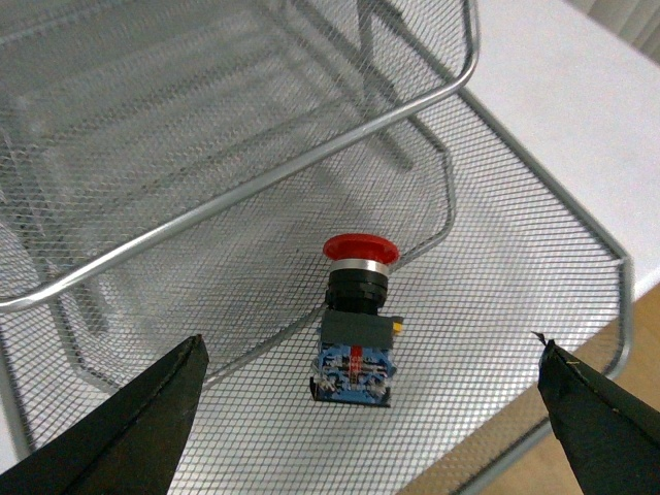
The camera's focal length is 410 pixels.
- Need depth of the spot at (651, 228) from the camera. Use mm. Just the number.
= 320
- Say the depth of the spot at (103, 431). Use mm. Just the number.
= 69
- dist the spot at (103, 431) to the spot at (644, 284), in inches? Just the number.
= 13.3
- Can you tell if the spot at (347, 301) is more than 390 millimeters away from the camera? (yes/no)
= No.
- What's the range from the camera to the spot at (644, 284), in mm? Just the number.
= 286
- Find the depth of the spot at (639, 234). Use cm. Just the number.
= 31.6
